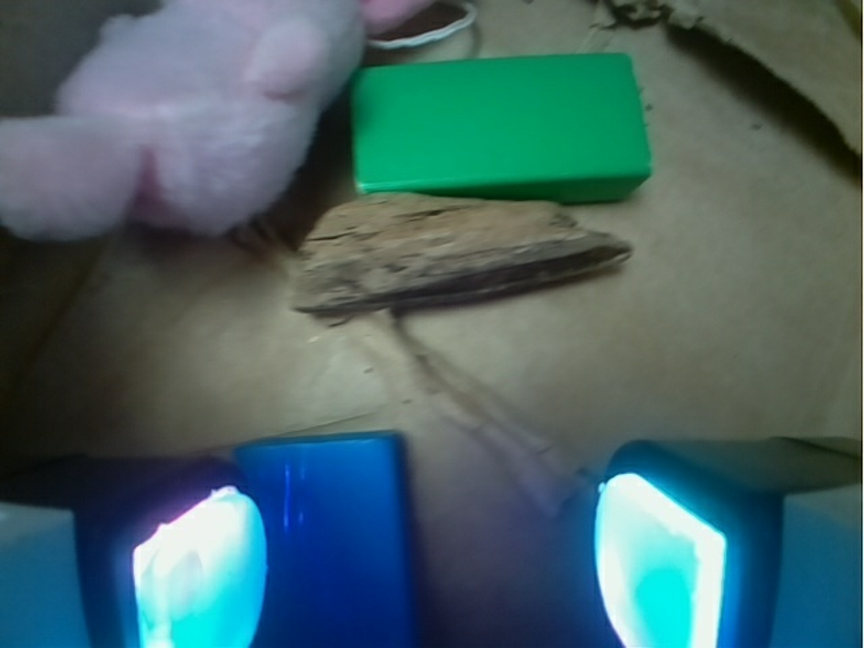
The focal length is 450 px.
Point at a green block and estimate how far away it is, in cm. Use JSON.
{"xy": [529, 127], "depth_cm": 9.4}
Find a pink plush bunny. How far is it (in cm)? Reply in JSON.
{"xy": [181, 128], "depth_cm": 6.6}
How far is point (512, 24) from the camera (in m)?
0.11
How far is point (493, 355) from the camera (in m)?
0.10
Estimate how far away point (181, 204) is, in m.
0.07
